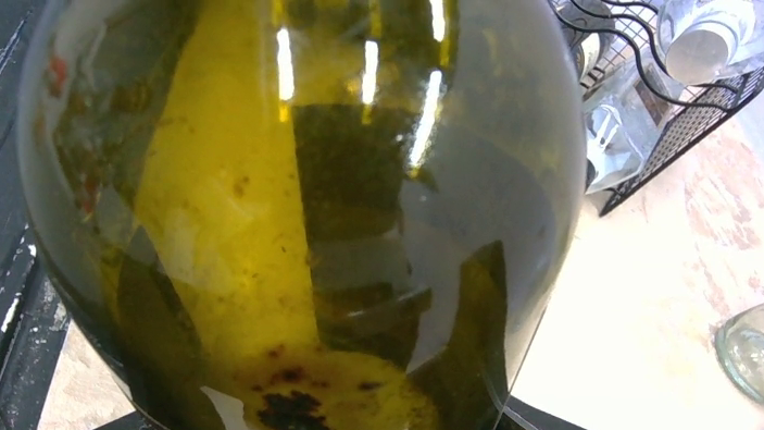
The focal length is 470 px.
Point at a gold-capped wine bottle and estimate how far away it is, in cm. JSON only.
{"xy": [303, 158], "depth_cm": 5.1}
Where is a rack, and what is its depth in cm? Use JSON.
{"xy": [710, 102], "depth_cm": 34.3}
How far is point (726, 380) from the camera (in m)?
0.388
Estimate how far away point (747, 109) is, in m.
0.620
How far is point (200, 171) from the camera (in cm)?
5.1
